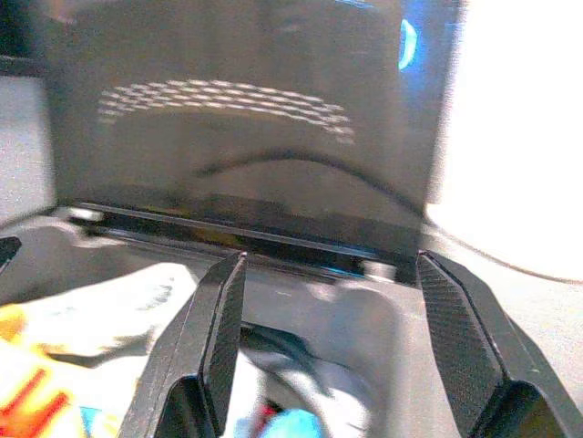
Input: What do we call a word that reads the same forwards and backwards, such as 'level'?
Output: A word that reads the same both ways is called a palindrome.
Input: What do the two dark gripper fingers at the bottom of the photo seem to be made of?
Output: Black plastic or rubber
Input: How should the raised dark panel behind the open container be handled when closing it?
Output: Lower it slowly and gently, making sure nothing is caught under its edge.
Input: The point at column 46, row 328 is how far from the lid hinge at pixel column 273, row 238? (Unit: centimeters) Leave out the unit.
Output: 20.8
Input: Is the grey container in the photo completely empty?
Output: No, there are several colourful and white items inside it.
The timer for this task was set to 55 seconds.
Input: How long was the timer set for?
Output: 55 seconds
